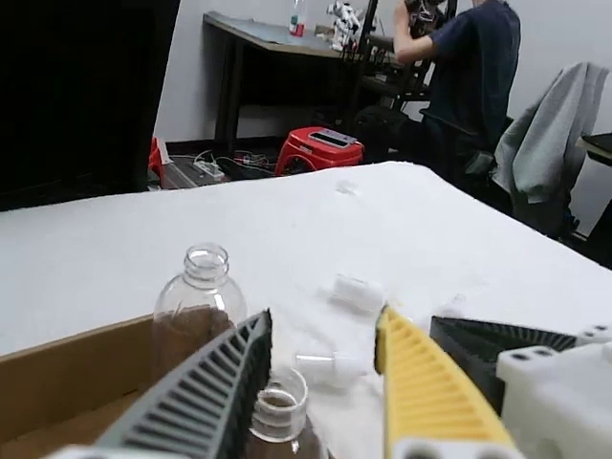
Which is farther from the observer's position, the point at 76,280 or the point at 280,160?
the point at 280,160

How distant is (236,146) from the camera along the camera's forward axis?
2.256 m

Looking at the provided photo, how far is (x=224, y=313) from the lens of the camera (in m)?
0.193

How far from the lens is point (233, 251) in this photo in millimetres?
383

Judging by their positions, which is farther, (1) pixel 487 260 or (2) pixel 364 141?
(2) pixel 364 141

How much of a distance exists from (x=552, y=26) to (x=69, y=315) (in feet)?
7.203

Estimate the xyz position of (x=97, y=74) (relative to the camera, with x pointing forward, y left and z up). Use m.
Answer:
(0.474, 0.231, 0.171)

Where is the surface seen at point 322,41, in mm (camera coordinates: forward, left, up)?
(1938, -68, 846)

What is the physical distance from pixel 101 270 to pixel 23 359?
144 millimetres

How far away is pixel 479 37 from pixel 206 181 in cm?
121.9

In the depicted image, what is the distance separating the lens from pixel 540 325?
14.85 inches

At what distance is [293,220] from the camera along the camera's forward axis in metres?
0.450

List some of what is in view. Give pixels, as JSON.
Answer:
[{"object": "uncapped bottle", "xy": [277, 406]}]

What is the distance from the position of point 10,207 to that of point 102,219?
0.755 ft

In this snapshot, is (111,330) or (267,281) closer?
(111,330)

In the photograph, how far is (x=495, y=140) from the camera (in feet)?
5.018

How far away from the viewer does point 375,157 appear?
70.40 inches

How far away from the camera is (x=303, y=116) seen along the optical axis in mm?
2395
